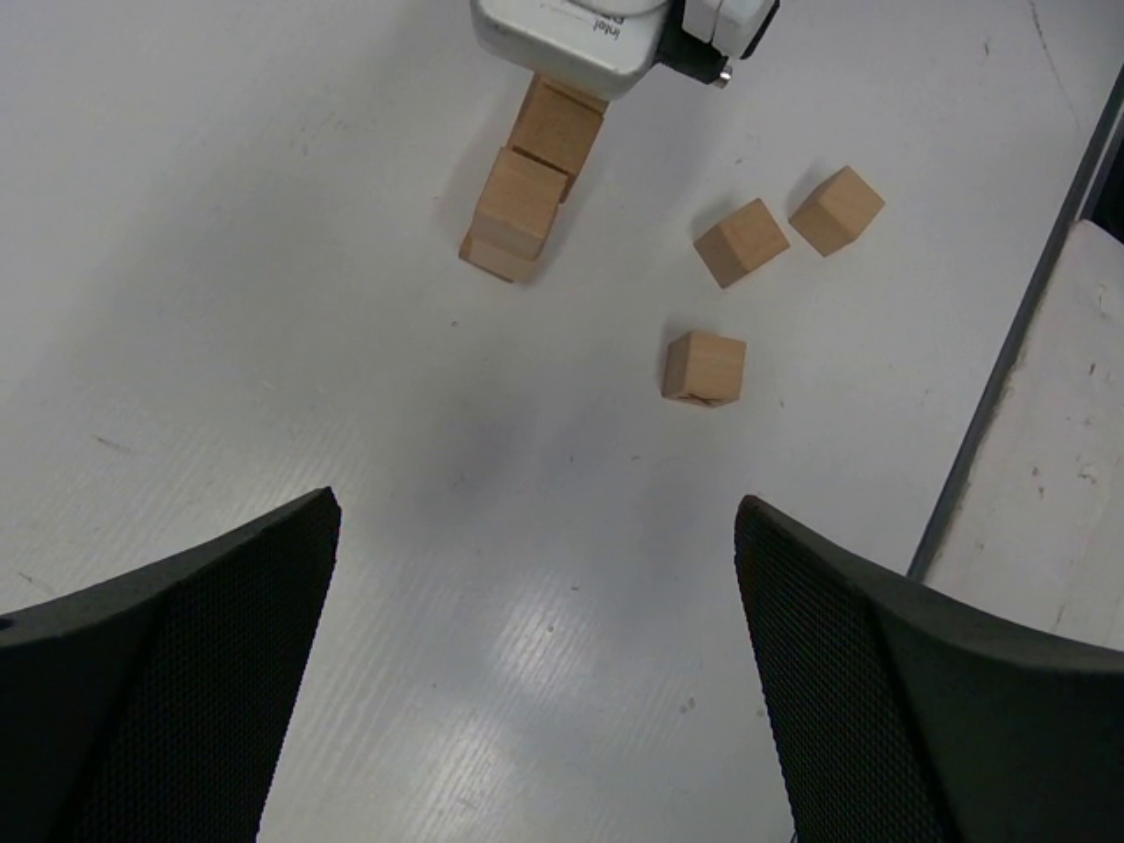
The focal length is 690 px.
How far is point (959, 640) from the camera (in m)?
0.07
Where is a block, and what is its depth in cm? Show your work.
Location: (845, 202)
Edge pixels: (815, 190), (860, 235)
Apparent size = √((860 - 815)² + (235 - 190)²) = 64 px
Physical size ≈ 3.3 cm
Depth = focal length × physical size / apparent size = 690 × 3.3 / 64 = 35.6 cm
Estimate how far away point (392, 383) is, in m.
0.33
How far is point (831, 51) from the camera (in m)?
0.40
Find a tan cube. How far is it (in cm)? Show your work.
Location: (705, 364)
Edge pixels: (667, 363), (742, 374)
Apparent size = √((742 - 667)² + (374 - 363)²) = 76 px
Physical size ≈ 3.7 cm
Depth = focal length × physical size / apparent size = 690 × 3.7 / 76 = 33.6 cm
